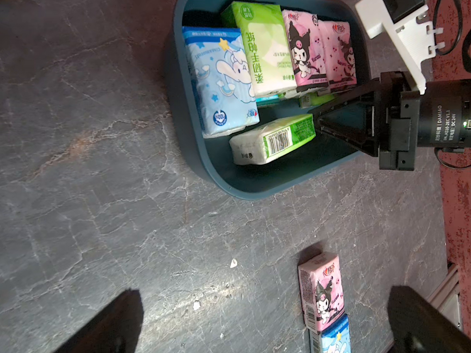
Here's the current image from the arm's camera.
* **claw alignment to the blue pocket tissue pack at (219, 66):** Left: 3cm, up: 6cm
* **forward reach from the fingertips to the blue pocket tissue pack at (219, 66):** 14cm
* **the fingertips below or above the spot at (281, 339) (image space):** Above
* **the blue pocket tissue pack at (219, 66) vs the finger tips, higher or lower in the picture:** Higher
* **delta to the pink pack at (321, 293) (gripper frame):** Right: 7cm, down: 19cm, forward: 14cm
